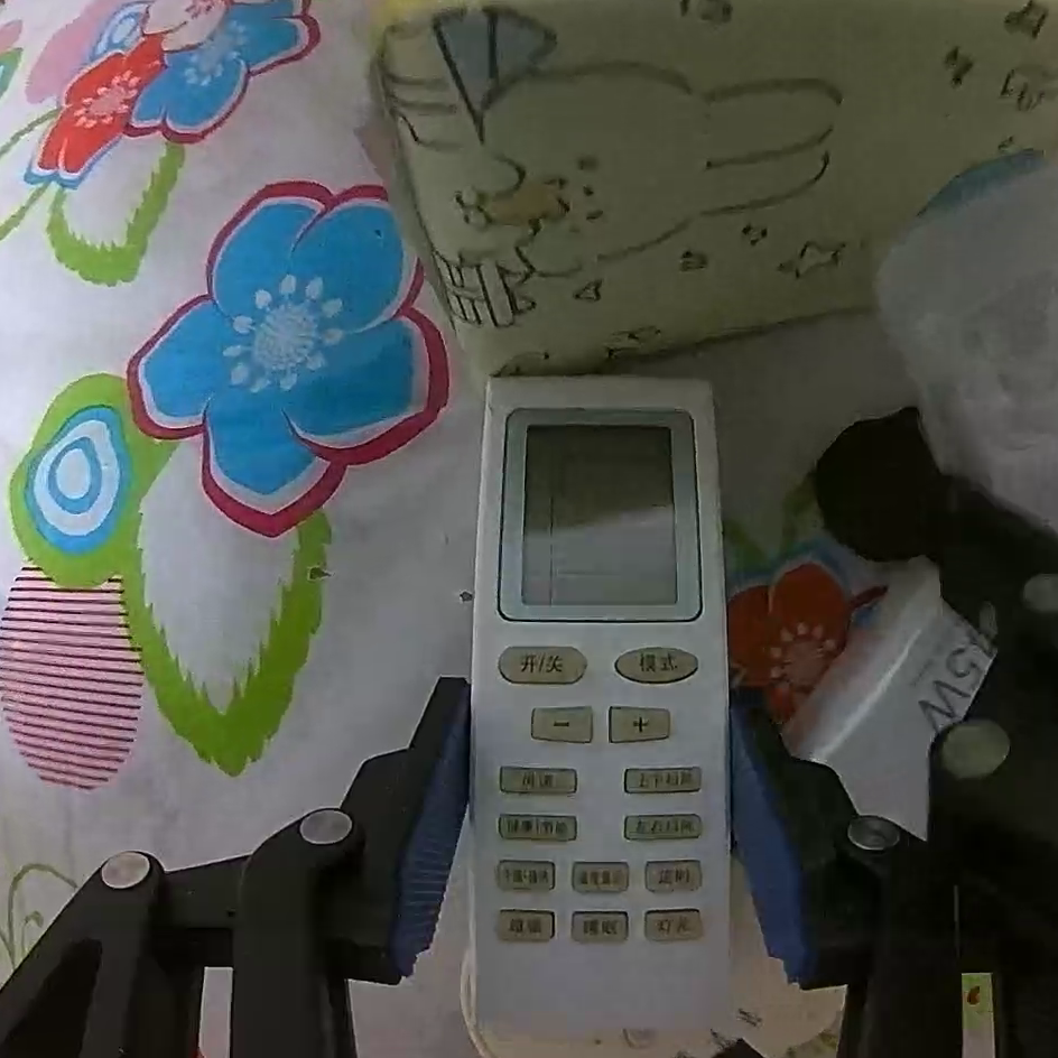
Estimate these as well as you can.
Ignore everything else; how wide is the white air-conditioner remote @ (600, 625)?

Around 0.040 m

